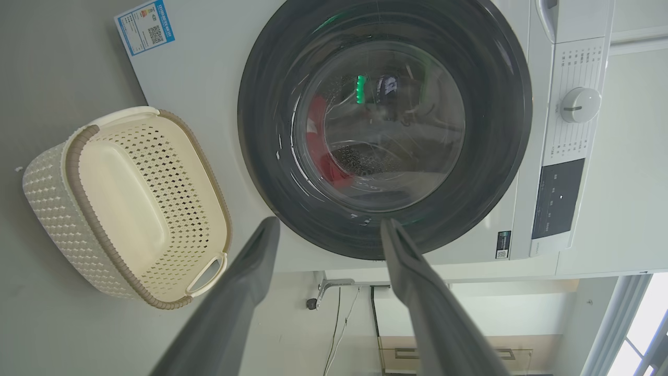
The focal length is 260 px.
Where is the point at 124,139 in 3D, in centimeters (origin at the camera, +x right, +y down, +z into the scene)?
(-33.2, -10.1, 39.5)

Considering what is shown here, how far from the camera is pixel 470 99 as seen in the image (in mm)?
385

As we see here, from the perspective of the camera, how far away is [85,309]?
388mm

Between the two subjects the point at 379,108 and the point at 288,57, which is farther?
the point at 379,108

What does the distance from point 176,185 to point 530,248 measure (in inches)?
26.57

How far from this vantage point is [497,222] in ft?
1.530

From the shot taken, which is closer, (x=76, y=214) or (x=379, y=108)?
(x=76, y=214)

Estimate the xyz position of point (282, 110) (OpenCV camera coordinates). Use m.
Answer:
(-0.090, -0.161, 0.447)

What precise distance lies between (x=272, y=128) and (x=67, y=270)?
383 mm

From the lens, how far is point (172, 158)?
1.451 ft

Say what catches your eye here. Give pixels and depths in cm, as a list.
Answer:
- control dial [580, 105]: 33.7 cm

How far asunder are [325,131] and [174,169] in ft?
0.942

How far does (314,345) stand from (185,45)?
1.424 meters

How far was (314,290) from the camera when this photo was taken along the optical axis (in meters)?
1.445

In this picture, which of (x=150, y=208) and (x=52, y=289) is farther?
(x=150, y=208)

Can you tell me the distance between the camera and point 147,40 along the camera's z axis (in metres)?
0.419

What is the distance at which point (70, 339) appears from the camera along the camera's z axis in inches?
14.16

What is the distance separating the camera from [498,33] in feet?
1.021
